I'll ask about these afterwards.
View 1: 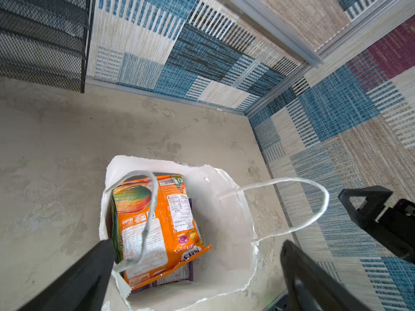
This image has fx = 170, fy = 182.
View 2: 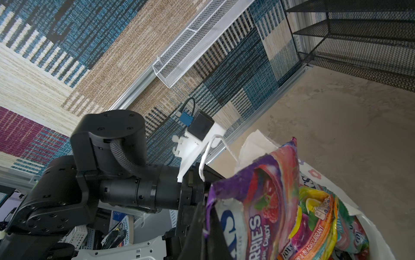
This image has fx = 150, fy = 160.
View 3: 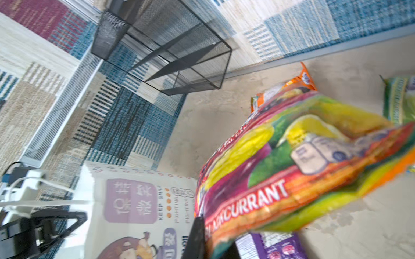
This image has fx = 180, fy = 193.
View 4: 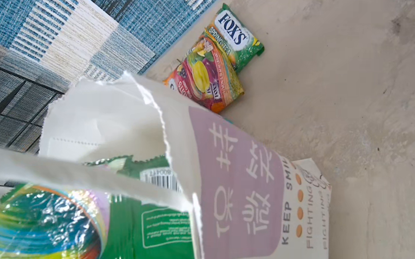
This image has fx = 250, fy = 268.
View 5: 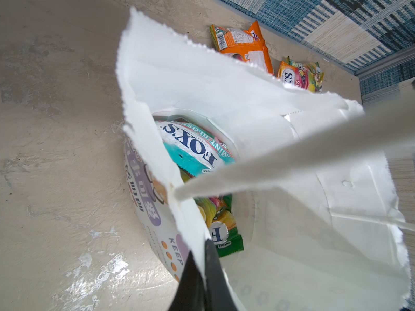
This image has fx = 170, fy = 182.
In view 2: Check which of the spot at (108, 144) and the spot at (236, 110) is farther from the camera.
The spot at (236, 110).
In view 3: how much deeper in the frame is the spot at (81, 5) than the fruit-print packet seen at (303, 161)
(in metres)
Roughly 0.561 m.
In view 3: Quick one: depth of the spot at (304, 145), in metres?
Roughly 0.068 m.
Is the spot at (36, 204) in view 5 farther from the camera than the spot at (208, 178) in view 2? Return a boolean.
True
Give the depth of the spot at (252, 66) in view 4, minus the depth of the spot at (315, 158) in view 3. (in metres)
0.386 m.
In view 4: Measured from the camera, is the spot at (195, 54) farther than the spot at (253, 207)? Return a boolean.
True
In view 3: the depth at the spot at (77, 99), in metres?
Roughly 0.620 m.
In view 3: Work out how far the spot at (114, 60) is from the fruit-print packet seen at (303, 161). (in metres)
Roughly 0.812 m.
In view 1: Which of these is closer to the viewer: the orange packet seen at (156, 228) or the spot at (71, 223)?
The orange packet seen at (156, 228).
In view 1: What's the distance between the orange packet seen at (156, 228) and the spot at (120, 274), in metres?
Roughly 0.068 m.
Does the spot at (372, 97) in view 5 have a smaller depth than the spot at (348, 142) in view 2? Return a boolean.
False
